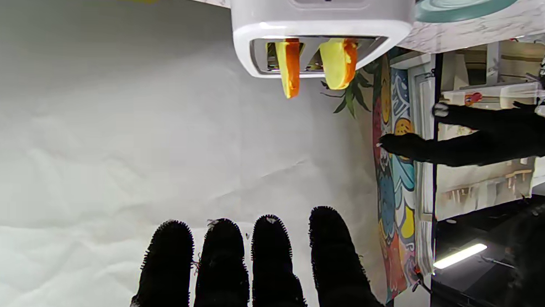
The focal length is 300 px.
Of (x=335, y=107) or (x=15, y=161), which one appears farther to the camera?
(x=335, y=107)

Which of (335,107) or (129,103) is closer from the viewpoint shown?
(129,103)

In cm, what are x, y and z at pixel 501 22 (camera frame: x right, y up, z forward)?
(54.8, 31.3, 69.4)

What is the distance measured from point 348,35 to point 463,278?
14.728 feet

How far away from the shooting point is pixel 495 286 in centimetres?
342.7

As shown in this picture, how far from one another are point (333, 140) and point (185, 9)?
57.4 cm

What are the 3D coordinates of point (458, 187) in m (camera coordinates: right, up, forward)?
(1.699, -0.309, 2.676)

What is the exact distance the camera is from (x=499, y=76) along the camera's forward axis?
89.39 inches

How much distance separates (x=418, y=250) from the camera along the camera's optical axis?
4.571 ft

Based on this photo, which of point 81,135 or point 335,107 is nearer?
point 81,135

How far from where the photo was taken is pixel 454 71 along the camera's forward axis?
255.1 centimetres

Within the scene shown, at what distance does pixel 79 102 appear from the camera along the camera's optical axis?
61.3 centimetres

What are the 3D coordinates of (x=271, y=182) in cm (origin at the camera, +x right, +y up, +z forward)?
(0.0, -8.3, 84.9)

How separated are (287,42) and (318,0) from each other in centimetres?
5.6

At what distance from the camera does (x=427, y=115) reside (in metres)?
1.391

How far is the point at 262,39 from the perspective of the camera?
0.241 m

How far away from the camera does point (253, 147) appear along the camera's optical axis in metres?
0.817

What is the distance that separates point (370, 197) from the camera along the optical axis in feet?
3.750

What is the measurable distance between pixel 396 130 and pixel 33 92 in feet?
4.020

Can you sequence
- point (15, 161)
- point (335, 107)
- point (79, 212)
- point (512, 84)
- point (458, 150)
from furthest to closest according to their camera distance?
1. point (512, 84)
2. point (335, 107)
3. point (79, 212)
4. point (15, 161)
5. point (458, 150)

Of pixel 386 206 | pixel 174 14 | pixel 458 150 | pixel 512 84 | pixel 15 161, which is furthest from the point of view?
pixel 512 84

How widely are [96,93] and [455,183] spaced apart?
113.48 inches

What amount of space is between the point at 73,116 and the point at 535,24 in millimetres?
1064
